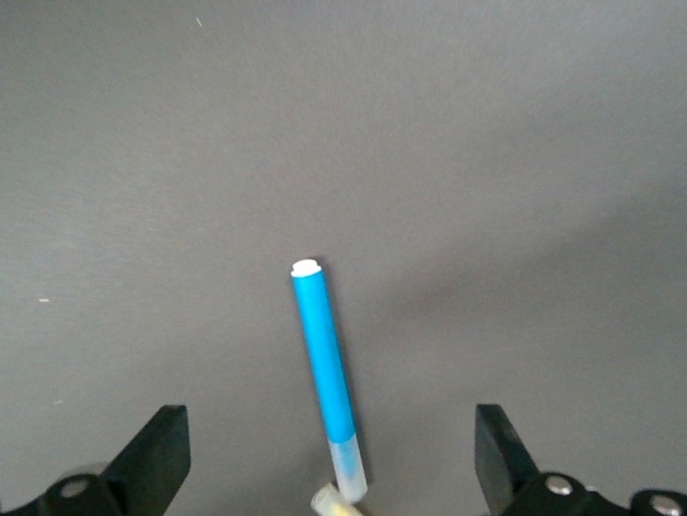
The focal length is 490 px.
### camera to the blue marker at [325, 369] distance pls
Roughly 257 mm

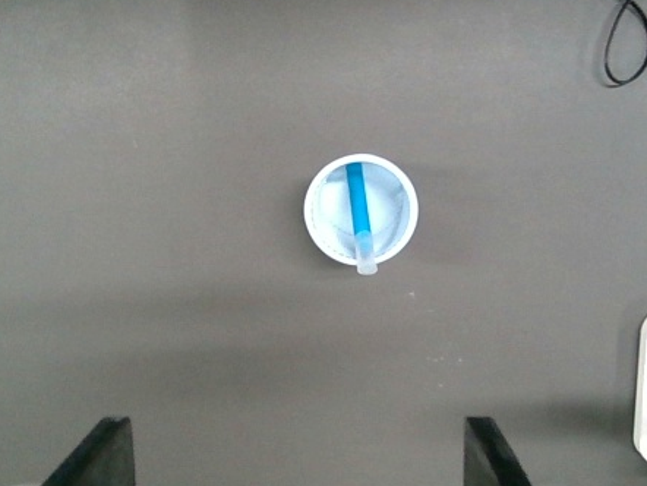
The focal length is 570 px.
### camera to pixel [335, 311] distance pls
Roughly 579 mm

